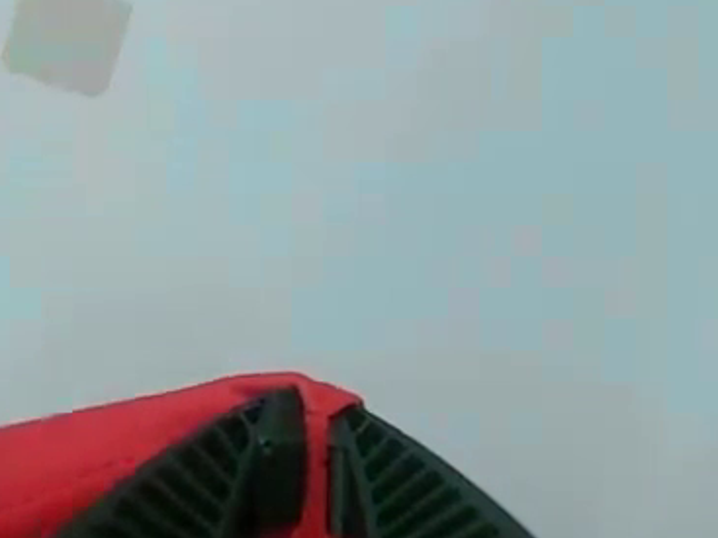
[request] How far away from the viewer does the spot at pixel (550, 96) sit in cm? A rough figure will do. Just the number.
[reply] 53
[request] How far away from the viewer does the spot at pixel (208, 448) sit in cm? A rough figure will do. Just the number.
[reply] 12
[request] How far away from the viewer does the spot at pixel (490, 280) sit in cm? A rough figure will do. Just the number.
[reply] 57
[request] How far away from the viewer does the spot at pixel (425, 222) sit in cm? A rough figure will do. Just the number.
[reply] 55
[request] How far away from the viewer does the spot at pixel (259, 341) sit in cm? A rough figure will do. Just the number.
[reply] 56
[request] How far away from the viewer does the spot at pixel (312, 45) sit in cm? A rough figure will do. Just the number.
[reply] 50
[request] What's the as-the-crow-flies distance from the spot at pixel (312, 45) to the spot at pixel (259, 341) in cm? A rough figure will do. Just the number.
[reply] 19
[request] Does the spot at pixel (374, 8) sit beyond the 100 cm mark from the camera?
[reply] no
